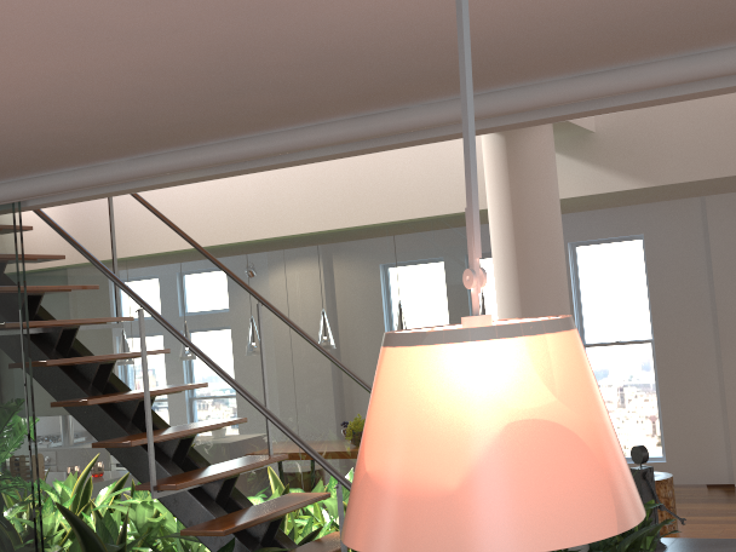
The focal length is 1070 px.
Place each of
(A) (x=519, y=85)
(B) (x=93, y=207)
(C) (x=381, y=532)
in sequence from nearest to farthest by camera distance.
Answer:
1. (C) (x=381, y=532)
2. (A) (x=519, y=85)
3. (B) (x=93, y=207)

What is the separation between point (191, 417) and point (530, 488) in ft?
19.0

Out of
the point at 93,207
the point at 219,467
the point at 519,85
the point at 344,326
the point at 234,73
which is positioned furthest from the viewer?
the point at 93,207

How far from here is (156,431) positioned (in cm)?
446

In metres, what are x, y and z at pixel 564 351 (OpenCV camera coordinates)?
(0.22, 0.08, 1.19)

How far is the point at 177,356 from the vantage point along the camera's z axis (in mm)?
6783

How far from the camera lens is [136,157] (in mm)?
3676

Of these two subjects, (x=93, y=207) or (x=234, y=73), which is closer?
(x=234, y=73)

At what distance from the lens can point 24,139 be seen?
10.5 ft

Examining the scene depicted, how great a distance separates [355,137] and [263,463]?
5.84 ft

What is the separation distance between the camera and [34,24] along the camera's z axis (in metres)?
2.09

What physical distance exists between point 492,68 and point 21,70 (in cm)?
115

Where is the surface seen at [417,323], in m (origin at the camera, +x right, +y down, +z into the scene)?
(0.27, 0.27, 6.00)

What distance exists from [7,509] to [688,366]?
7.15 metres

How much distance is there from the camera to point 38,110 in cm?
284

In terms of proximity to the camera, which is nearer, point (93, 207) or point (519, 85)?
point (519, 85)

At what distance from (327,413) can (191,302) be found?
1.17m

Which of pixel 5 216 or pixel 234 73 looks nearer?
pixel 234 73

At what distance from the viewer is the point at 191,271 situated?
22.1 ft

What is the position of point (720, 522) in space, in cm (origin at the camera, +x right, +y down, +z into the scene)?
(266, 186, 804)

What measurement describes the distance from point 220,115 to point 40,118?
1.62ft

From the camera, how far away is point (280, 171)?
6247 millimetres

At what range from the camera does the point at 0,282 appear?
4077 mm
